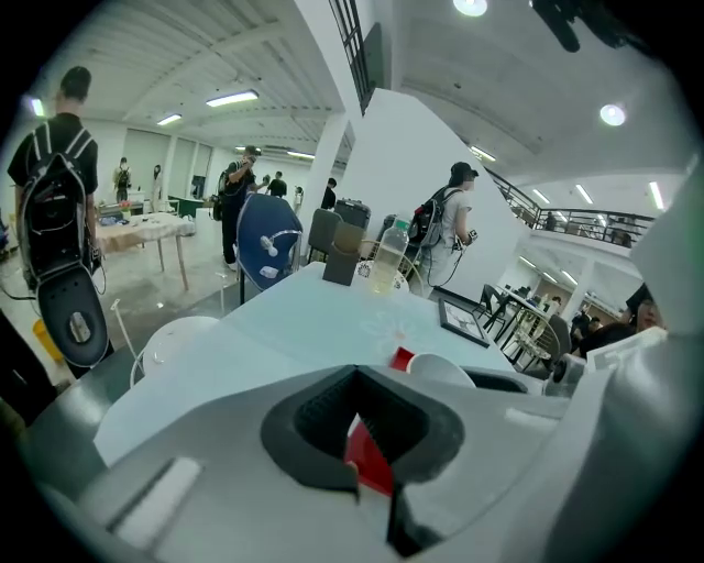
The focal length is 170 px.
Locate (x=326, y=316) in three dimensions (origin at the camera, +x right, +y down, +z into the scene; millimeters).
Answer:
(-51, 62, 303)

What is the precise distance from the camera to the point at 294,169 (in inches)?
158.85

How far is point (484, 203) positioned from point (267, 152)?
5786mm

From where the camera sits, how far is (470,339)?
37.7cm

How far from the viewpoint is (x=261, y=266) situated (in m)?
0.809

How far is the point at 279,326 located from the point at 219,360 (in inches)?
3.97

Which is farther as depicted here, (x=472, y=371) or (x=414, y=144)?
(x=414, y=144)

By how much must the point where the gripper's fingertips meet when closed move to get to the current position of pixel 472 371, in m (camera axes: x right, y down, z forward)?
(0.115, 0.039, 0.029)

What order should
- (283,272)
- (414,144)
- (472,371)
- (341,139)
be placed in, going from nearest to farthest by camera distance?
1. (472,371)
2. (283,272)
3. (341,139)
4. (414,144)

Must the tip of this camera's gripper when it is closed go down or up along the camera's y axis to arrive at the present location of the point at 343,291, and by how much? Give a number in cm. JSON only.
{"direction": "up", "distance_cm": 3.0}

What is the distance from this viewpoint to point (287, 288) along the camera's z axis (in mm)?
344

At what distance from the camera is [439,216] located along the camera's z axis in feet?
3.607

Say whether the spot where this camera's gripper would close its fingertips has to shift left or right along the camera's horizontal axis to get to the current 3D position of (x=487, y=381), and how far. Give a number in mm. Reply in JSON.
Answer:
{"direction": "right", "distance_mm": 129}

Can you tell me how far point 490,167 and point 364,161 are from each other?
15.994 ft

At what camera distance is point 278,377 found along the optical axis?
165 millimetres

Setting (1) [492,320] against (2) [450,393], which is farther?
(1) [492,320]

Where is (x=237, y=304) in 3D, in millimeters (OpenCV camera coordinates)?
(-1080, 198, 1350)

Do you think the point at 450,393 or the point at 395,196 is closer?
the point at 450,393

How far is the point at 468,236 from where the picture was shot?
41.64 inches

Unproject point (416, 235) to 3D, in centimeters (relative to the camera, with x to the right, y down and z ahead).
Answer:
(49.2, -36.9, 123.1)

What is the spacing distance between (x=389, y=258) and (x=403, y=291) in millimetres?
158

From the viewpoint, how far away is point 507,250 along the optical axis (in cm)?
264.8

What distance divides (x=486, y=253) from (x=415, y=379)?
3.764 metres

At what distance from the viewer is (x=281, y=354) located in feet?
0.639

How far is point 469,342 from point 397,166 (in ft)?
10.112

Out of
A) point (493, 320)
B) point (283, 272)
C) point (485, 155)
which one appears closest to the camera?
point (283, 272)

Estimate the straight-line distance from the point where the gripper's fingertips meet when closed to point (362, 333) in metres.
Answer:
0.184
